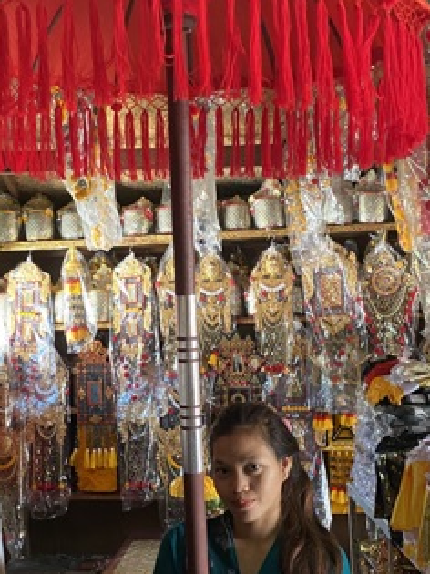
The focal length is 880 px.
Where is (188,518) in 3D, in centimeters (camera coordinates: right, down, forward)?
(-4, 34, 129)

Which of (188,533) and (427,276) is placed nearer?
(188,533)

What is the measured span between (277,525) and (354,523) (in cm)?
176

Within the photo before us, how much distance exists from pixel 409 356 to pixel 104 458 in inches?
73.2

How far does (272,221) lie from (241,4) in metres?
2.88

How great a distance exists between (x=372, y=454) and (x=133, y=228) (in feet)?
7.08

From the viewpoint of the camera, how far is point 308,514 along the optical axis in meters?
1.52

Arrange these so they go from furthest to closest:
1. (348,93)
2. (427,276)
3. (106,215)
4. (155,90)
(106,215), (427,276), (155,90), (348,93)

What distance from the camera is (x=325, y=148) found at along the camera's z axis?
161 centimetres

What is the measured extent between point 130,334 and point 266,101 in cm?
280

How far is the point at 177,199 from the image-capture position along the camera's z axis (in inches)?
52.9

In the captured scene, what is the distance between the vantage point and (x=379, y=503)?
254cm

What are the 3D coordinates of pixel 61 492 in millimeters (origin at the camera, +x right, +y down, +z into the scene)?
(-784, 1049, 4408)

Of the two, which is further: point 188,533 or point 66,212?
point 66,212

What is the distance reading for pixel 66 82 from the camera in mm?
1273

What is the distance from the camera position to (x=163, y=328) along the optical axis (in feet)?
14.6

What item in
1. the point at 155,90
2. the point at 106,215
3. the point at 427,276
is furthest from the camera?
the point at 106,215

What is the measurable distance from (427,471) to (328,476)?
234cm

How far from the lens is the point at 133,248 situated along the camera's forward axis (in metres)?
4.72

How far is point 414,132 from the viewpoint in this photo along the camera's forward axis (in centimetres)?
146

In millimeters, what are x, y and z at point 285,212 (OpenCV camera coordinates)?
(357, -379, 4506)

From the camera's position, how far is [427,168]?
2576mm
